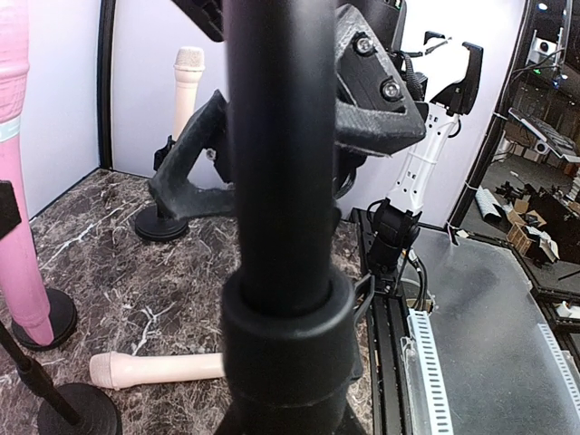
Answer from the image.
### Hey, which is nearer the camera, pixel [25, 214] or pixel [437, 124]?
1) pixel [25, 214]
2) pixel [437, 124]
1)

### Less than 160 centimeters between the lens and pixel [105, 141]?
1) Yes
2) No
1)

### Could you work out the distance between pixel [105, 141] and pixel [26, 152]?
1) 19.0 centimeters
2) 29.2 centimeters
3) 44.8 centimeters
2)

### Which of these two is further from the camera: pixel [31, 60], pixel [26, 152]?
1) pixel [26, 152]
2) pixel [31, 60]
1)

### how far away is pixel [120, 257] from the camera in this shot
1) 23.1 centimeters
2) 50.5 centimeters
2)

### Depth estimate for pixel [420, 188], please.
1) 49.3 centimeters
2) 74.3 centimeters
1)

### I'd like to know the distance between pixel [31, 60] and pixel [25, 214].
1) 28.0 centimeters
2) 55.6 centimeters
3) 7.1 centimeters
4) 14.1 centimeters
2)

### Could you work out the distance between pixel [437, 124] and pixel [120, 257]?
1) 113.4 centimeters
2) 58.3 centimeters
2)

